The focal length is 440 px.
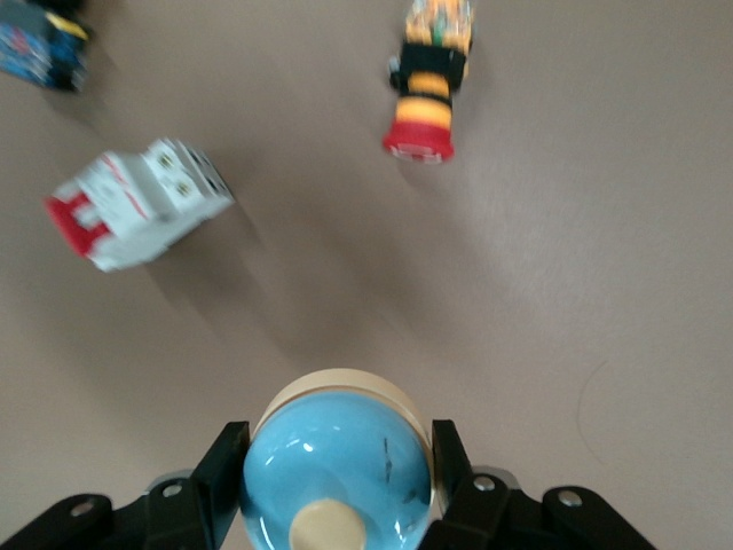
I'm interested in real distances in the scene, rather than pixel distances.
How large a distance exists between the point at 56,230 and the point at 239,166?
0.453ft

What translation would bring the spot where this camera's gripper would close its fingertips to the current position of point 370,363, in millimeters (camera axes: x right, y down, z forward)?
(12, -5, 115)

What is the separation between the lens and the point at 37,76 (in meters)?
0.248

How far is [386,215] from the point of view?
10.30 inches

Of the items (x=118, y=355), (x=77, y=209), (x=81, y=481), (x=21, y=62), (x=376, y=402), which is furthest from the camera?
(x=81, y=481)

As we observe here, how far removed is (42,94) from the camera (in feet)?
0.913

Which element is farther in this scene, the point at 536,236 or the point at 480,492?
the point at 536,236

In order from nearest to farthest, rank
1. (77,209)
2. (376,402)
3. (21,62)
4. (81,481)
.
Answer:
(376,402), (77,209), (21,62), (81,481)

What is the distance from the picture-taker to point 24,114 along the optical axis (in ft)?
0.927

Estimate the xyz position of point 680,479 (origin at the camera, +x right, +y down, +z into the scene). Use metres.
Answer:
(0.186, 0.121, 0.262)

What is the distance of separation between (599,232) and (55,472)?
41.0cm

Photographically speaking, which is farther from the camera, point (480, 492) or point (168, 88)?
point (168, 88)

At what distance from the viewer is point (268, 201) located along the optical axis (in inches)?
10.63

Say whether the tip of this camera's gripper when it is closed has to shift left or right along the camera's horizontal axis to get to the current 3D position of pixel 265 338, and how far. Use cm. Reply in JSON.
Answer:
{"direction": "left", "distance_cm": 5.6}

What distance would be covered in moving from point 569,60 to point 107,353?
34.1cm

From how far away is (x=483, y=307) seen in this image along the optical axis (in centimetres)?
26.2

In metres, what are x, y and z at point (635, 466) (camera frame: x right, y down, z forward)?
(0.160, 0.115, 0.265)

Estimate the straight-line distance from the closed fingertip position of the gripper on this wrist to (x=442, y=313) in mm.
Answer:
122

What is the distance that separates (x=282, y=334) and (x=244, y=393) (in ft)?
0.167

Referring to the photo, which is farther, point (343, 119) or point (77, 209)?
point (343, 119)

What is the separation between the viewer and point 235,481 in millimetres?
135

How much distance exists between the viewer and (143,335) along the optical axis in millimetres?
298

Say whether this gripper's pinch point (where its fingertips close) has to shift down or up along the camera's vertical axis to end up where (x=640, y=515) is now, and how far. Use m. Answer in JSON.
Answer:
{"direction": "down", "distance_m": 0.086}

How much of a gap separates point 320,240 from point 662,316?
20.2 cm

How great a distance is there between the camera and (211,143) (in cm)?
26.9

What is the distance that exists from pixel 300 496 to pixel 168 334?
21.4 centimetres

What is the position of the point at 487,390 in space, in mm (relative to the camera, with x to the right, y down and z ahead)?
(72, 69, 270)
